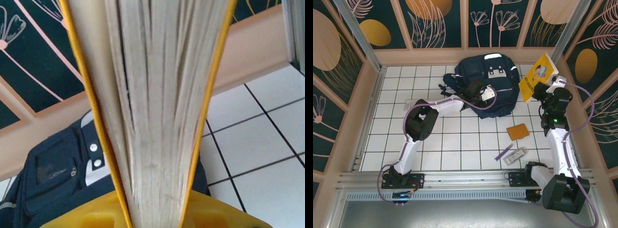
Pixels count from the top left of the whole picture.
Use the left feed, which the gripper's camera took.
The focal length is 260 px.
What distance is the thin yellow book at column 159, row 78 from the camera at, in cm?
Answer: Estimated at 5.3 centimeters.
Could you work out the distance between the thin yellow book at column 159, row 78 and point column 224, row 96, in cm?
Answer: Close to 49.9 centimeters.
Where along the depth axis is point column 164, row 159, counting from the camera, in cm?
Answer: 6.1 centimeters.
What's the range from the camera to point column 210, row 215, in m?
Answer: Close to 0.071 meters.
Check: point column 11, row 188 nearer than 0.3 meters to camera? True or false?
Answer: False
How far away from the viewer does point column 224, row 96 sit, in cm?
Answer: About 52.9 centimeters.
